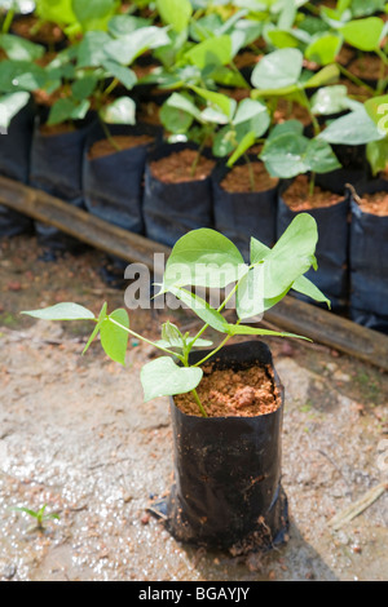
the black polybag located at <230, 470> width estimate: 3.4in.
the potted seedling located at <219, 385> depth: 35.3in.
estimated width of the potted seedling located at <219, 385>: 8.3in.
